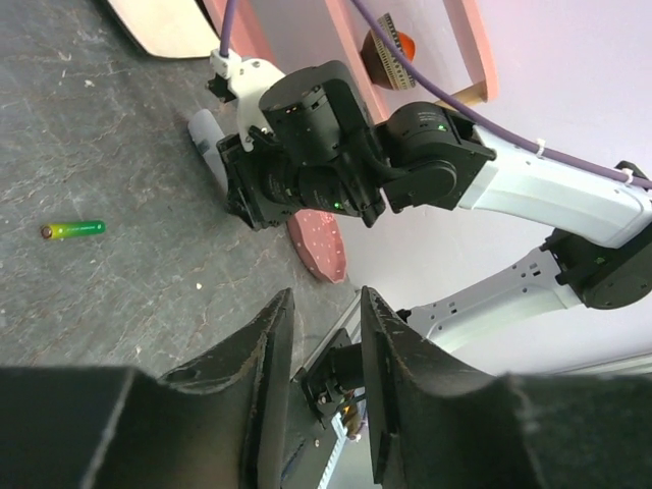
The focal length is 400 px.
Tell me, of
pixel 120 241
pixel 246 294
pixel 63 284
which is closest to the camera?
pixel 63 284

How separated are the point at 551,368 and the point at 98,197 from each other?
2.876 ft

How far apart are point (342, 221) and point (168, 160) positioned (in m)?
0.500

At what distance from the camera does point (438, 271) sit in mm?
845

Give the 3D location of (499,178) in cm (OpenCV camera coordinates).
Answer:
(13.5, -5.4, 32.2)

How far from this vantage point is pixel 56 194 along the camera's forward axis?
0.281 meters

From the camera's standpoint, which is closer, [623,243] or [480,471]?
[480,471]

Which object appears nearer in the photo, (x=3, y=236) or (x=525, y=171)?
(x=3, y=236)

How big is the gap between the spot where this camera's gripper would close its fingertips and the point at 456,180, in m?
0.210

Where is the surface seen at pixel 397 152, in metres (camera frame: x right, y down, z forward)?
(0.051, -0.073, 0.313)

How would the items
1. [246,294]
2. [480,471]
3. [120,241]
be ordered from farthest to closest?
[246,294]
[120,241]
[480,471]

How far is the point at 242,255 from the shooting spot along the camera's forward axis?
0.482 metres

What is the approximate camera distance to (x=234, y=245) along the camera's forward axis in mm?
473

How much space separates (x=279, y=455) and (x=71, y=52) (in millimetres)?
386

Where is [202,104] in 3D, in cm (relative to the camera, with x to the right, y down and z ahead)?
(-16.8, -18.2, 51.2)

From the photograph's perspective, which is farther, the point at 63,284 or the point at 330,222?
the point at 330,222

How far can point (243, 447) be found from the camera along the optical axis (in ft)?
0.197

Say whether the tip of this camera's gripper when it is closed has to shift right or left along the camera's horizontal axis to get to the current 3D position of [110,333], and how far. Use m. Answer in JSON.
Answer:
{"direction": "left", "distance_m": 0.156}

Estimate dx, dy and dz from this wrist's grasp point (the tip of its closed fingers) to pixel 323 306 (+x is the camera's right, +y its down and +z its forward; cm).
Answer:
(-1.2, 8.0, 50.9)

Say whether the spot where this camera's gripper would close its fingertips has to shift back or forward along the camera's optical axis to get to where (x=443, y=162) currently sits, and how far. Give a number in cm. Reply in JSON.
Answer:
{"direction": "forward", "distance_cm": 15.4}

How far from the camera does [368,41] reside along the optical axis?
1.916 ft

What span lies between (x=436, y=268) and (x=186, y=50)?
609 mm

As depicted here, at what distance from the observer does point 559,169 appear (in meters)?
0.331

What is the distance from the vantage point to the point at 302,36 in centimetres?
80.9

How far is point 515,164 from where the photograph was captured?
31.7cm

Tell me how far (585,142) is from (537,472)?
33.32 inches

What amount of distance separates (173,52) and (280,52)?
416mm
